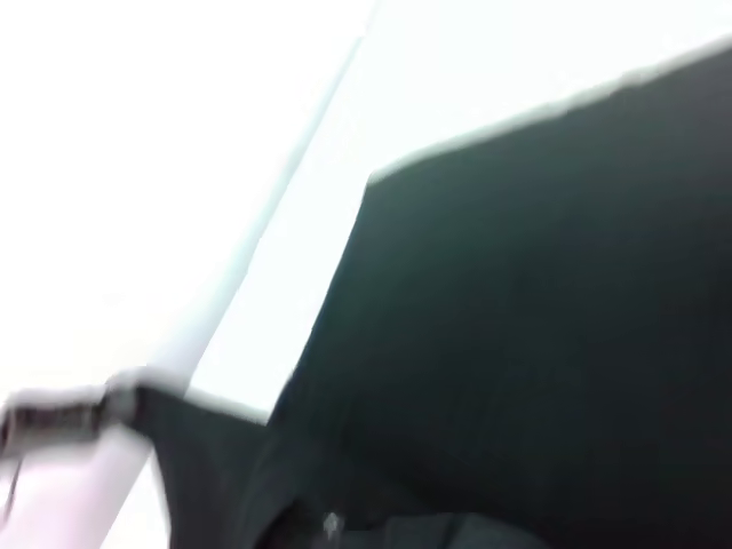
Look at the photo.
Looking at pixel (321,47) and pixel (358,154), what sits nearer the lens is pixel (358,154).
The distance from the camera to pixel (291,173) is 102 cm.
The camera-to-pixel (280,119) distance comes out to 101 cm.
